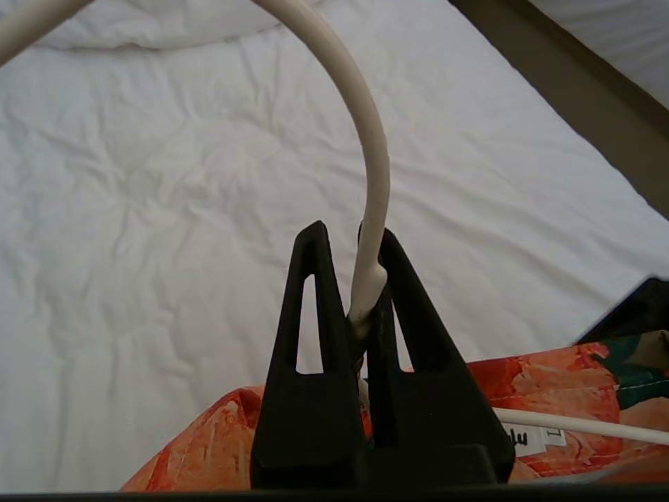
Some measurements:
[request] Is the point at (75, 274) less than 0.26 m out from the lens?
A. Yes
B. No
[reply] B
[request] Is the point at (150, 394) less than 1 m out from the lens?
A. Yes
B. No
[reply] A
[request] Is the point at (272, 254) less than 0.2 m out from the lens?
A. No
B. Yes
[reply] A
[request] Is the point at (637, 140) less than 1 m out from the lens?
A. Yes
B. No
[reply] B
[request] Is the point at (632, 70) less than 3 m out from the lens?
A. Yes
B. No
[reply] A
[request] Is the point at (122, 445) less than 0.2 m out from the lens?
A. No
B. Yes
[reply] A
